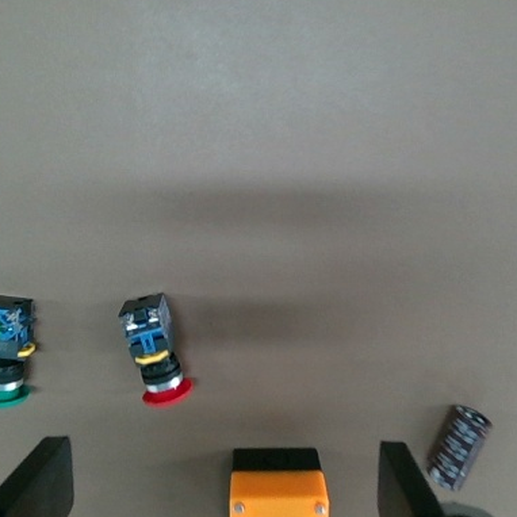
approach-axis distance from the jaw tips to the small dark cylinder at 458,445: 9 inches.
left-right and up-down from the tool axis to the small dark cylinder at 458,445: 7 inches right and 4 inches down.
